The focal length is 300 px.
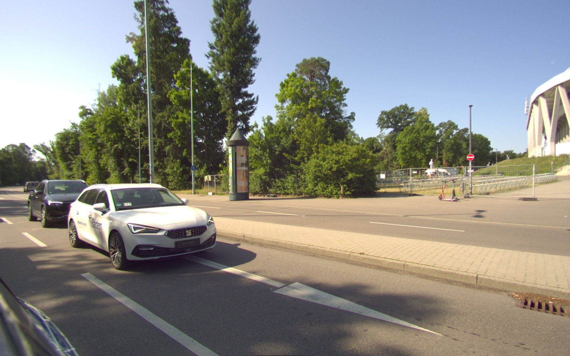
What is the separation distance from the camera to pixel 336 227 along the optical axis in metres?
9.66

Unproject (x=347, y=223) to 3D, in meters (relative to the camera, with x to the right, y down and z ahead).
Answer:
(2.38, 1.62, 10.54)

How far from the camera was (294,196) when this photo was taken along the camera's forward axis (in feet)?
78.2

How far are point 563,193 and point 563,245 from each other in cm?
1873

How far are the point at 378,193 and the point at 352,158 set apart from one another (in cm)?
609

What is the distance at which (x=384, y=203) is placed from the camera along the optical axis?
1756cm

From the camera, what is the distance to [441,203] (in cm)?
1666

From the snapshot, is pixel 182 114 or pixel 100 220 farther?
pixel 182 114

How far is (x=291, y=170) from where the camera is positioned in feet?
80.8

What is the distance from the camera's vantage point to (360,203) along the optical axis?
18148mm

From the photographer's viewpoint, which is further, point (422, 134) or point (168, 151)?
point (422, 134)

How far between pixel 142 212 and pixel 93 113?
236 feet

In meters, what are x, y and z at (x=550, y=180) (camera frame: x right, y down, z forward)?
(30.28, 0.39, 33.19)

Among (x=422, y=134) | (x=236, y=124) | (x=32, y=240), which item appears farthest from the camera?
(x=422, y=134)

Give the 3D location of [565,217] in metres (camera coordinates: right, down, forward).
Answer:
(10.78, 1.49, 11.19)

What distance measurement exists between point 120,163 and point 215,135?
22.2 metres

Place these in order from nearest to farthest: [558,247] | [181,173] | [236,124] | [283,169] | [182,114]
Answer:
[558,247] < [283,169] < [236,124] < [182,114] < [181,173]

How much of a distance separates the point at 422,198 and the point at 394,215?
7963 mm

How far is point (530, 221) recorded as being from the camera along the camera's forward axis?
10.6 meters

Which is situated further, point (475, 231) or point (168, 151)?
point (168, 151)

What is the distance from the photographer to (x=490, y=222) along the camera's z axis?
35.5 feet

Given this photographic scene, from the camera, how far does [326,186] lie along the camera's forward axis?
21893 millimetres

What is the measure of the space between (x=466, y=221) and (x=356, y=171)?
10389mm
